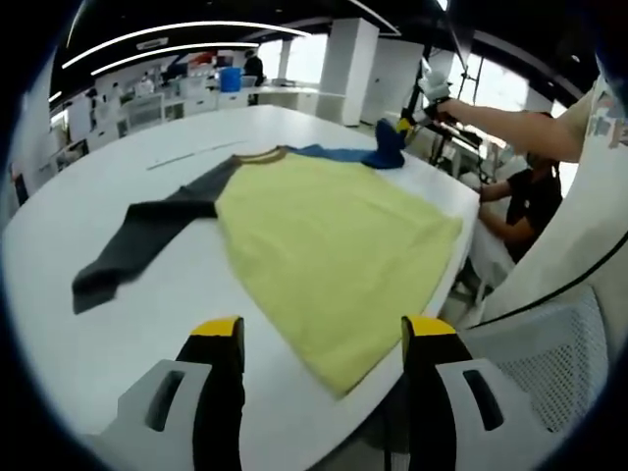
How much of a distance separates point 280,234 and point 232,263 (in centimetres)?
7.2

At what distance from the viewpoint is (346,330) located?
0.177m

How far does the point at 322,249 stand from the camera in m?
0.249

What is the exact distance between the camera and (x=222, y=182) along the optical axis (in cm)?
32.4

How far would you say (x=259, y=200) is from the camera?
0.299 m

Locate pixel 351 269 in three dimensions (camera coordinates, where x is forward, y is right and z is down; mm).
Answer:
(233, 33, 44)

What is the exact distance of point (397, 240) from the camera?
284 mm

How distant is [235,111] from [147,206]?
0.850m

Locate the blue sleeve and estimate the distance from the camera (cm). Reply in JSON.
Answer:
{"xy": [378, 154], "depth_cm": 52.0}

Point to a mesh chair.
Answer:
(564, 362)

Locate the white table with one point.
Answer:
(118, 196)

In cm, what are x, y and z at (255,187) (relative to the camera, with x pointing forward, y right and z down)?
(32.2, -10.8, -7.0)

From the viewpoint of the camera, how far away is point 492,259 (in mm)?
608

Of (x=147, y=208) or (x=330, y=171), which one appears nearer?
(x=147, y=208)

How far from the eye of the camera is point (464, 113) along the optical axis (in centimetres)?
33.1

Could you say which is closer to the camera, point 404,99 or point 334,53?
point 334,53

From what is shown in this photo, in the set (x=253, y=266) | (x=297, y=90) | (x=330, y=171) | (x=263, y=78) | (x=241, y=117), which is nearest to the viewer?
(x=253, y=266)

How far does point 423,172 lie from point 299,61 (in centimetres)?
599.2

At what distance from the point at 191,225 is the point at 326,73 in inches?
188.09

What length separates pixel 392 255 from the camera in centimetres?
26.1
